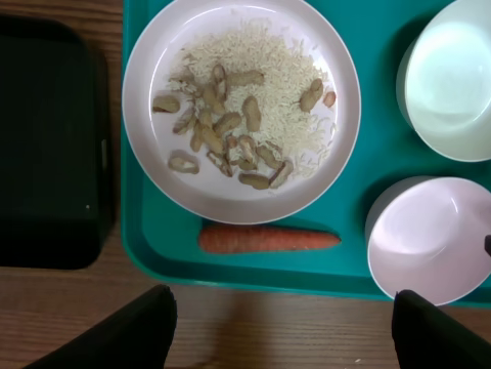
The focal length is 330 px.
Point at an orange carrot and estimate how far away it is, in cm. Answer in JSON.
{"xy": [224, 239], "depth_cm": 28.4}
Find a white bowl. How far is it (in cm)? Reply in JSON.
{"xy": [433, 218], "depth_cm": 31.7}
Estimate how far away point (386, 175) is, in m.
0.308
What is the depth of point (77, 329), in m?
0.329
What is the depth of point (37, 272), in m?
0.308
